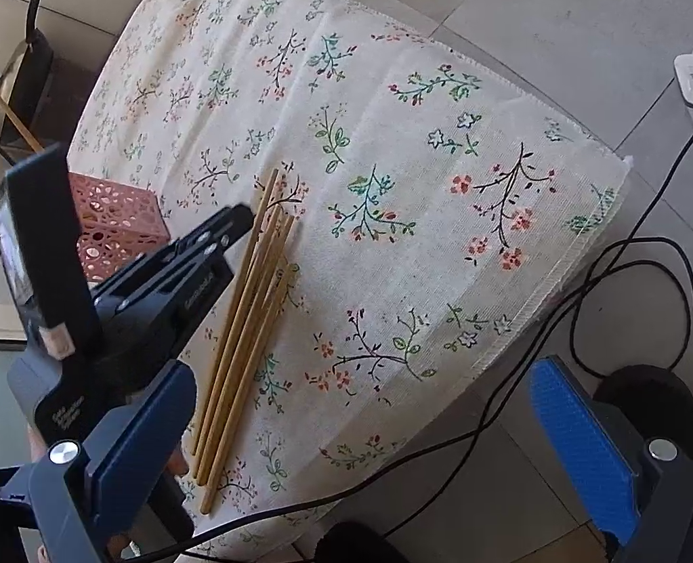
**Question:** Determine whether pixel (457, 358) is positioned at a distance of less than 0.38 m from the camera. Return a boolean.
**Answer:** true

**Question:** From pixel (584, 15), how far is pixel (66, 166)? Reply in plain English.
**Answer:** roughly 0.539 m

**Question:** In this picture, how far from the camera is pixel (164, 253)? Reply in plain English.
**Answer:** Looks like 0.246 m.

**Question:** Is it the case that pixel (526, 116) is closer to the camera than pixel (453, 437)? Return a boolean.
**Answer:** true

